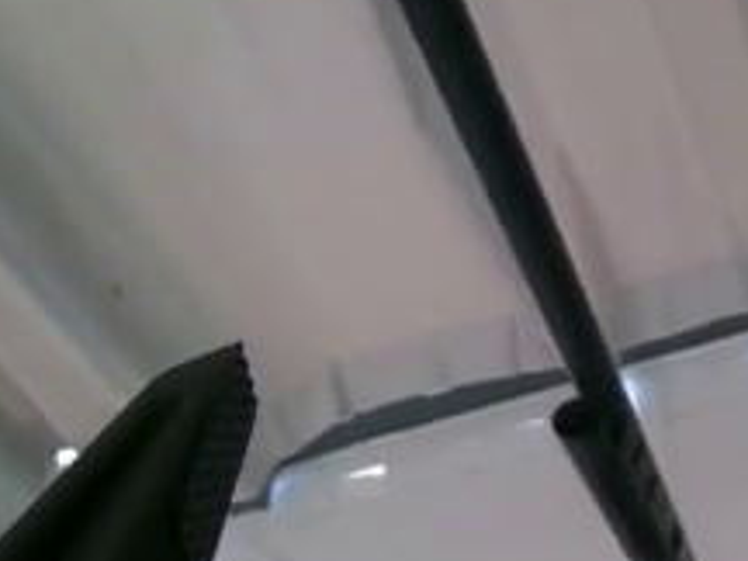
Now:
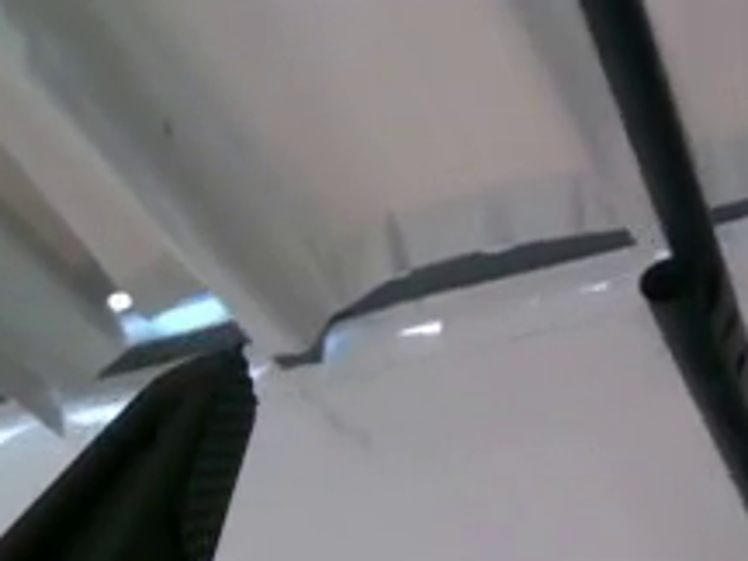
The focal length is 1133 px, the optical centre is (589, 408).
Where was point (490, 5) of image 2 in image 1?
[422, 166]
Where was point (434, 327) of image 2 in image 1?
[379, 469]
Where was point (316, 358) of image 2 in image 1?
[264, 504]
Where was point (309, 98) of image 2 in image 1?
[253, 256]
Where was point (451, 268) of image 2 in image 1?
[394, 411]
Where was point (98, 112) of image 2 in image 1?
[49, 277]
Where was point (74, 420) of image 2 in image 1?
out of view
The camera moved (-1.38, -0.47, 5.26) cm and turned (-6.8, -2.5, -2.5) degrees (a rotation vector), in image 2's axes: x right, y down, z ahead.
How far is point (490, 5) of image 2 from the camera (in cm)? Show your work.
In image 1: (422, 166)
Lens distortion: small
Corrected for the turn = (422, 166) rotated by (6.8, 2.5, 2.5) degrees = (481, 17)
Shift in y = 17 - 5 = 12 px
Pixels from centre = 17 - 408 = -391 px
Depth = (focal length · move down - pixels from centre · move ahead) / shift = (1133 · (-0.47) - (-391) · 5.26) / 12 = (-532.51 - (-2056.66)) / 12 = 1524.15 / 12 = 127.0 cm
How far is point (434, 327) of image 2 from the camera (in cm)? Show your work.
In image 1: (379, 469)
Lens distortion: small
Corrected for the turn = (379, 469) rotated by (6.8, 2.5, 2.5) degrees = (430, 326)
Shift in x = 430 - 434 = -4 px, too small to triangulate
Depth by eye ≈ 156.1 cm
